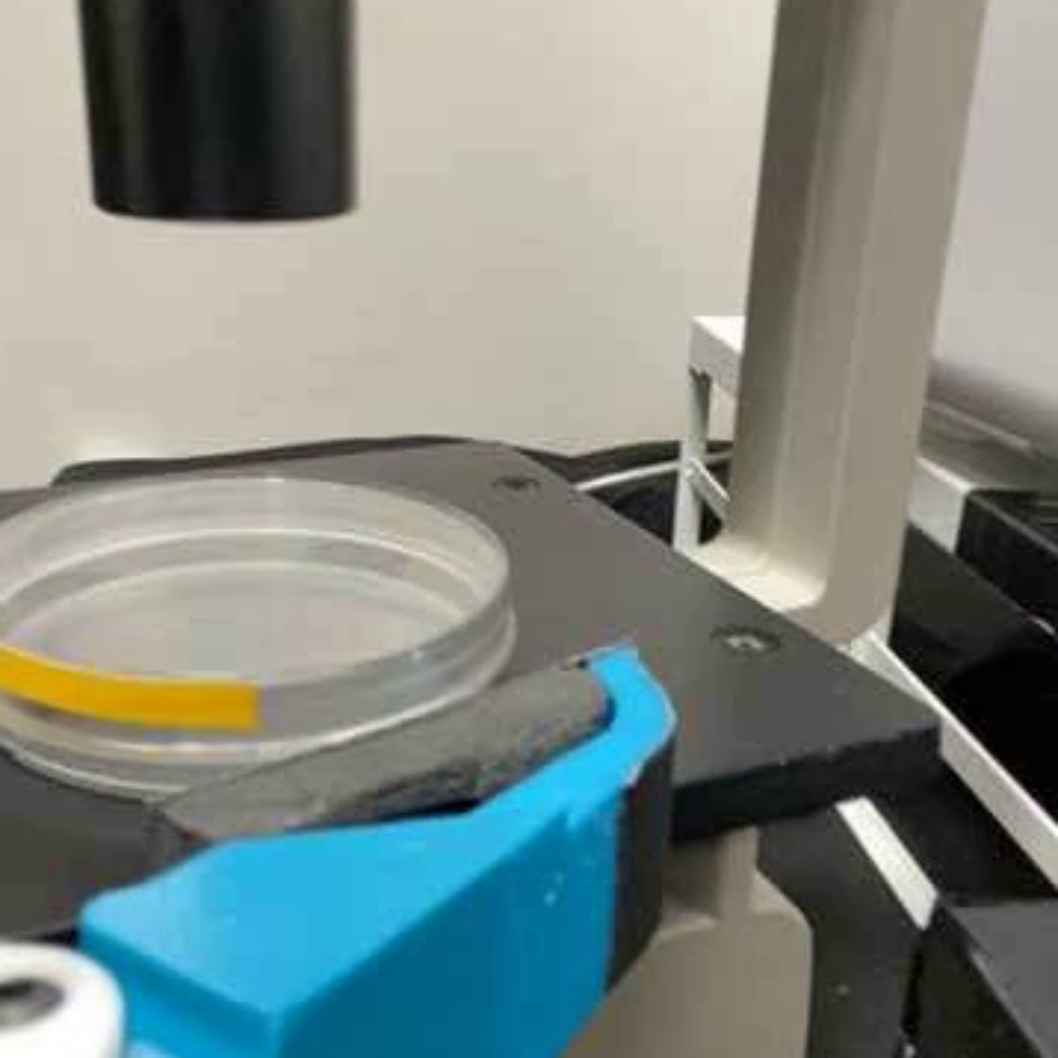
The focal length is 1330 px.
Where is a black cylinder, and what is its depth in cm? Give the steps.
Position in the image: (214, 28)
Endpoints: (81, 20), (353, 20)
Size in pixels = 353 - 81 = 272 px
True size: about 4.2 cm
Distance from the camera = focal length * true size / size in pixels = 1330 * 4.2 / 272 = 20.5 cm
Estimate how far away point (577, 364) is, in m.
1.017
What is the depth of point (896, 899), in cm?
48.5
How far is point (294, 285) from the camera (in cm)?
96.8
